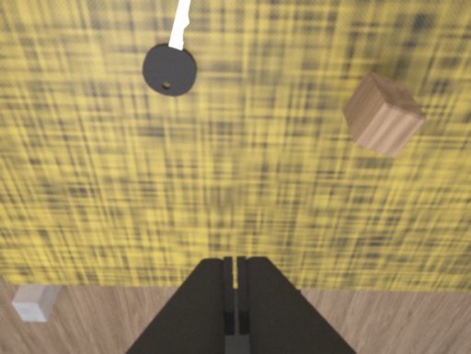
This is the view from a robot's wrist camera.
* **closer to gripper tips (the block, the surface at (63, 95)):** block
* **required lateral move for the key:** left
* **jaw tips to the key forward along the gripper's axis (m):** 0.120
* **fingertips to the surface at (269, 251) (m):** 0.191
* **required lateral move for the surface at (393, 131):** right
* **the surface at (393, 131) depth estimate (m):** 0.185
